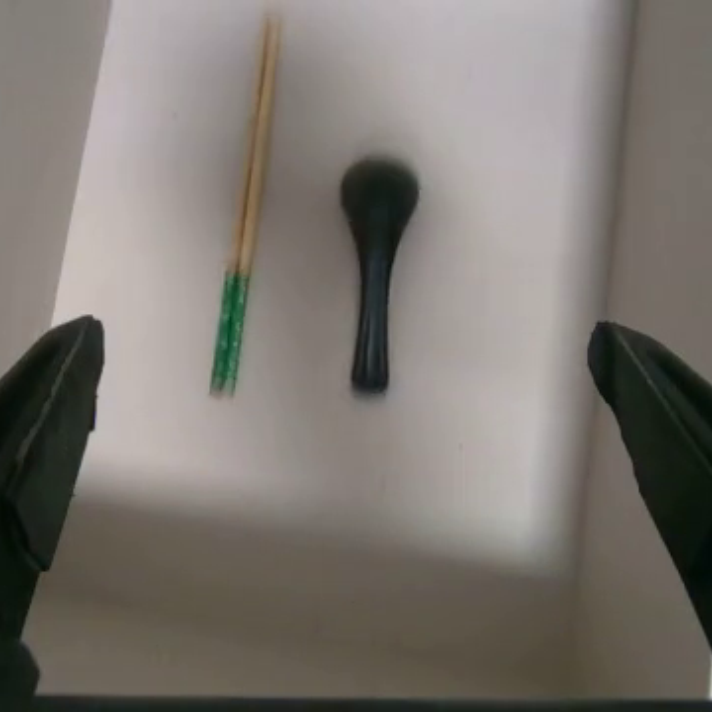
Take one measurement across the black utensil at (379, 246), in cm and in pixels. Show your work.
Actual size: about 14.5 cm
Edges: (379, 159), (379, 392)
Size in pixels = 392 - 159 = 233 px
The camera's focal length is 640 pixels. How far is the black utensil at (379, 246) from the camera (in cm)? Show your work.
Distance from the camera = focal length * actual size / size in pixels = 640 * 14.5 / 233 = 39.8 cm
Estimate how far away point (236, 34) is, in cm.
41.6
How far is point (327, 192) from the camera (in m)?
0.407
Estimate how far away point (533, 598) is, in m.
0.373
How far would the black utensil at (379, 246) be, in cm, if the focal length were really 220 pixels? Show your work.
Distance from the camera = focal length * actual size / size in pixels = 220 * 14.5 / 233 = 13.7 cm
